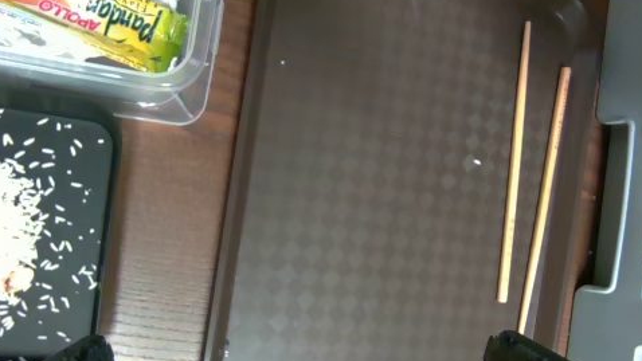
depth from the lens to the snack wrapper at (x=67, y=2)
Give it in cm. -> roughly 25.3 centimetres
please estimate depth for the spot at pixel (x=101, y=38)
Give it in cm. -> roughly 26.4 centimetres
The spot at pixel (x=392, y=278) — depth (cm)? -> roughly 34.9 centimetres
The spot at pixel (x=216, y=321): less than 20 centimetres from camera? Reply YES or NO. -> NO
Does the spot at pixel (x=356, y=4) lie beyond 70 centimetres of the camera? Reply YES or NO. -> NO
